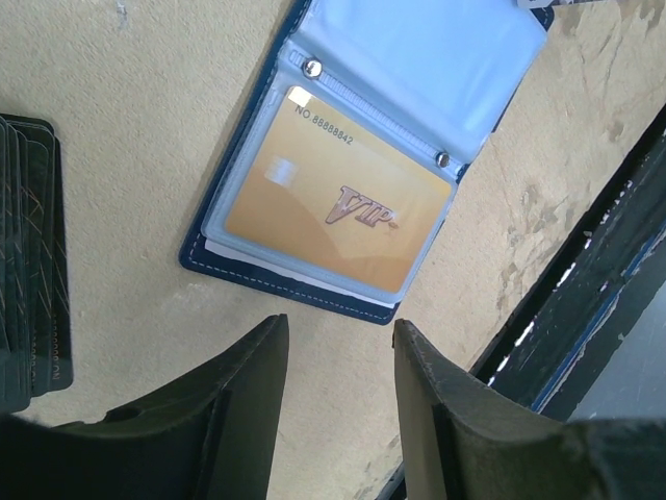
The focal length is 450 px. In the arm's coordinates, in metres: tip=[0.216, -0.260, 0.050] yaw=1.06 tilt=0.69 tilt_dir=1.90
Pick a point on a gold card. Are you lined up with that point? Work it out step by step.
Gold card: at (339, 202)
Where the gripper would land if it went straight down: (300, 288)
Offset right in the image ≈ 0.015 m
Offset up in the image ≈ 0.034 m
Image right, in the arm's axes = (cos(yaw), sin(yaw)) = (cos(1.06), sin(1.06)) = (0.489, 0.872)
Image up, in the arm's axes = (-sin(yaw), cos(yaw)) = (-0.872, 0.489)
Move = offset right × image right + offset up × image up = 0.015 × (0.489, 0.872) + 0.034 × (-0.872, 0.489) = (-0.022, 0.030) m
New position = tip + move = (0.216, -0.260) + (-0.022, 0.030) = (0.194, -0.230) m
Distance to move = √((-0.022)² + 0.030²) = 0.037 m
Lined up (within 0.02 m)? 0.037 ≥ 0.02, so no
